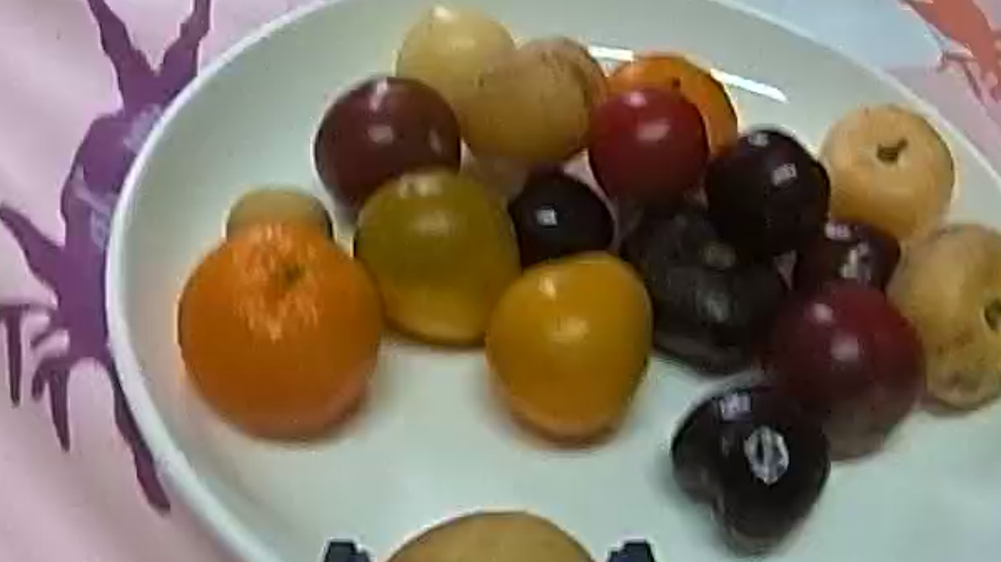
Does the orange at column 279, row 329 measure wider than 0.02 m?
Yep.
Holding the camera still, in which sideways direction must the orange at column 279, row 329 be moved to be centred in the image?
right
